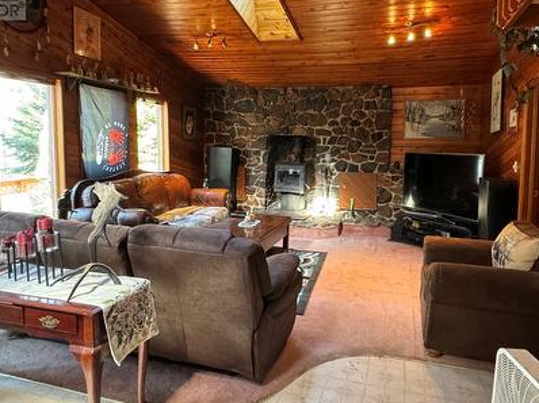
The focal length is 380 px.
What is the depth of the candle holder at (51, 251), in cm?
188.5
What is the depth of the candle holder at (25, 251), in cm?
183.9
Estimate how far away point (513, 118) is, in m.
4.062
